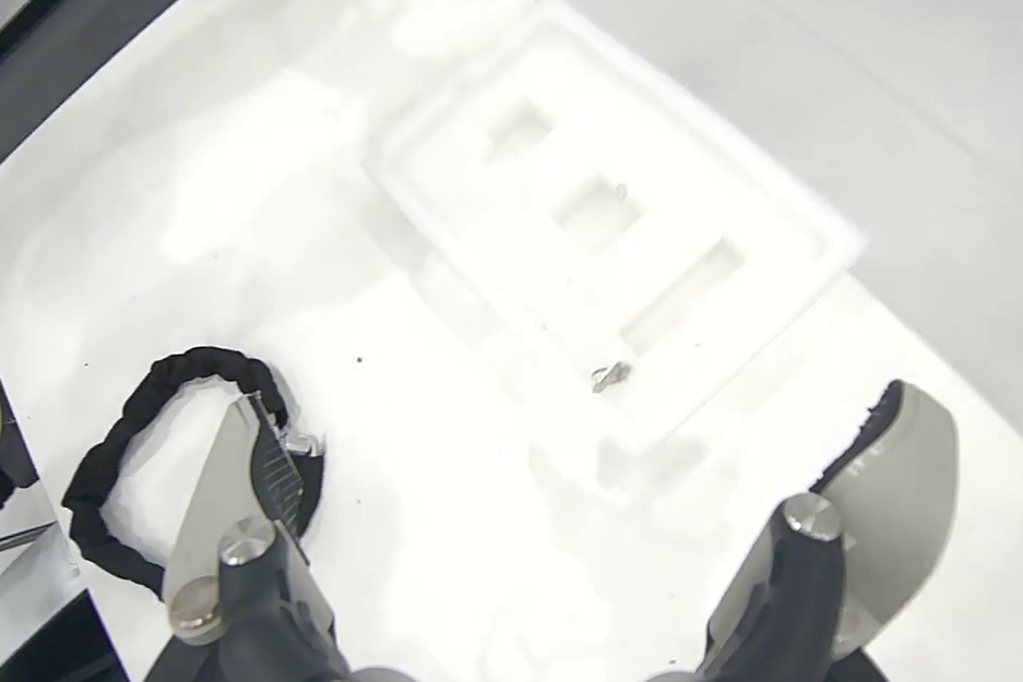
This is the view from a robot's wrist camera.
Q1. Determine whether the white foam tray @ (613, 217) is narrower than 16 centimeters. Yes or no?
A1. no

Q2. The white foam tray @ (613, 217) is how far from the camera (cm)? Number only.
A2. 36.6

